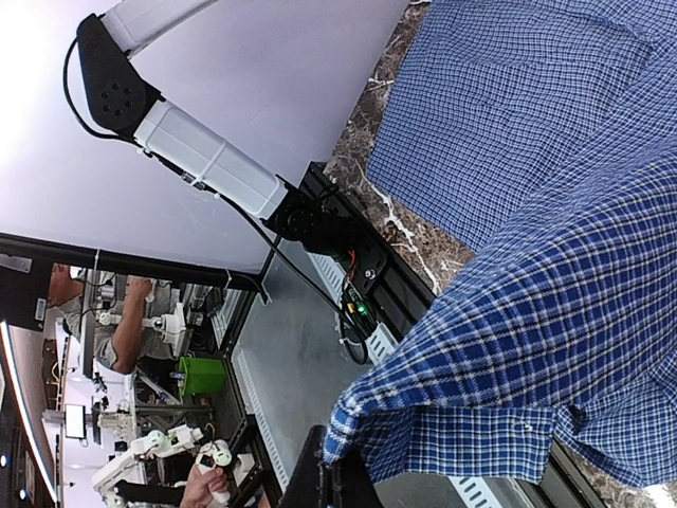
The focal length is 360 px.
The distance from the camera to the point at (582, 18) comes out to twenty-six centimetres.
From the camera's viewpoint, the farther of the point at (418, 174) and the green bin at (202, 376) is the green bin at (202, 376).
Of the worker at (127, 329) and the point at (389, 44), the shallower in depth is the point at (389, 44).
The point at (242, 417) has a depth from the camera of seventy-nine centimetres.
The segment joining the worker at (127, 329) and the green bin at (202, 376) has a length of two hundred ten centimetres.
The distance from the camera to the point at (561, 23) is twenty-eight centimetres.
